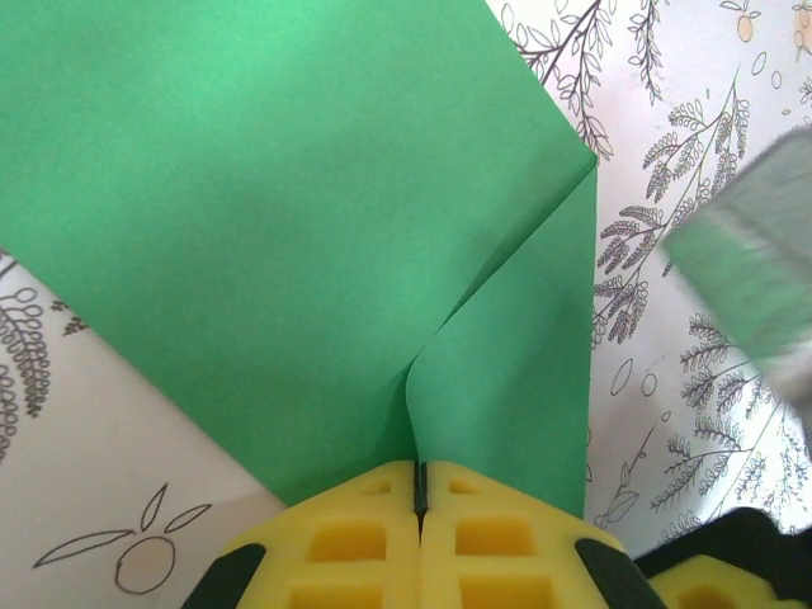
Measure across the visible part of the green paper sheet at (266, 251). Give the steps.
Real span ~ 8.6 cm
Edges: (12, 251), (513, 251)
Apparent span = 513 - 12 = 501 px
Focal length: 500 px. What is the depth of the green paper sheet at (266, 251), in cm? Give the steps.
Depth = focal length * real span / apparent span = 500 * 8.6 / 501 = 8.6 cm
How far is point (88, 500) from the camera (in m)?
0.07
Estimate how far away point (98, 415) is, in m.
0.07
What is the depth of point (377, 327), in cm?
9.1
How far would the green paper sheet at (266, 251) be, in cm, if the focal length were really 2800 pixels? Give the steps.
Depth = focal length * real span / apparent span = 2800 * 8.6 / 501 = 48.1 cm
